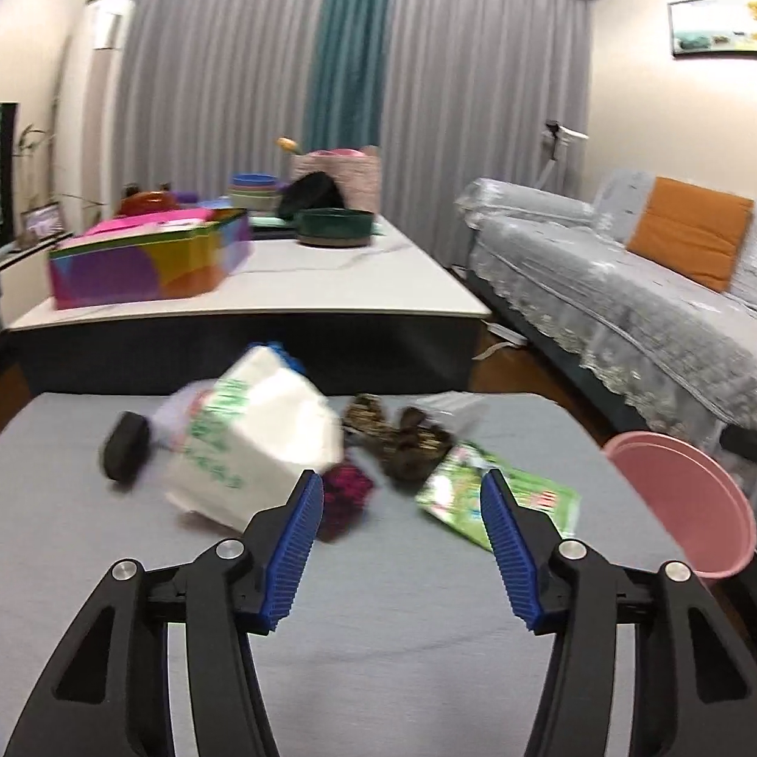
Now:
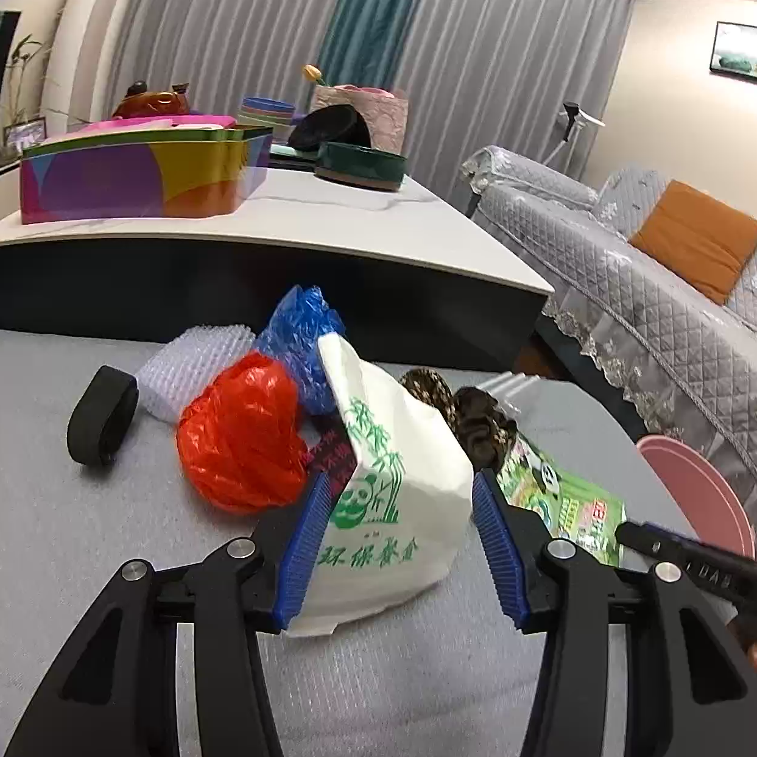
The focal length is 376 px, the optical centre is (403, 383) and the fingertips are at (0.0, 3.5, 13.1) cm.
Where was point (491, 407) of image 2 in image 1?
[423, 421]
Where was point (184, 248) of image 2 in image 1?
[178, 323]
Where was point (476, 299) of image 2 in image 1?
[425, 333]
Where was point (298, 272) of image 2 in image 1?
[273, 330]
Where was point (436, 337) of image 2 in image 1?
[398, 369]
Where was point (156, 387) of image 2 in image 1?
[166, 426]
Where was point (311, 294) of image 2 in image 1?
[272, 349]
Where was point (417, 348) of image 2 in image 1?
[383, 380]
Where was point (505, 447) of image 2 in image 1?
[435, 452]
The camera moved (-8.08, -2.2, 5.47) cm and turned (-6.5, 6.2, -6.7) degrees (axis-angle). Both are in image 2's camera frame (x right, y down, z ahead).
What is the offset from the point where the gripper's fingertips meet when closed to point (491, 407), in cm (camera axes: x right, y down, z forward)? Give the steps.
Match in image 1: (423, 421)
Lens distortion: small
With the camera's turn undone = (423, 421) rotated by (6.5, -6.2, 6.7) degrees = (380, 378)
Shift in x = 380 - 491 = -111 px
Pixels from centre = 380 - 403 = -23 px
Depth = (focal length * move right - pixels from centre * move ahead) / shift = (376 * (-8.08) - (-23) * 5.47) / (-111) = (-3038.08 - (-125.81)) / (-111) = -2912.27 / (-111) = 26.2 cm
Right of the camera = (x - centre x) * depth / focal length = (491 - 403) * 26.2 / 376 = 6.1 cm
Down from the camera = (y - centre y) * depth / focal length = (407 - 383) * 26.2 / 376 = 1.7 cm
Offset = (right, down, depth) - fingertips = (6.1, 1.7, 26.2) - (0.0, 3.5, 13.1) = (6.1, -1.8, 13.1) cm
Between the fingers? no
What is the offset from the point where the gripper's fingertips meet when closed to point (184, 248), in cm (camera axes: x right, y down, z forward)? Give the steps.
Match in image 1: (178, 323)
Lens distortion: too large to triangulate
Estimated depth ~ 22.6 cm
Right of the camera ~ -15.9 cm
Down from the camera ~ -9.8 cm
Offset = (right, down, depth) - fingertips = (-15.9, -9.8, 22.6) - (0.0, 3.5, 13.1) = (-15.9, -13.3, 9.5) cm
Between the fingers? no
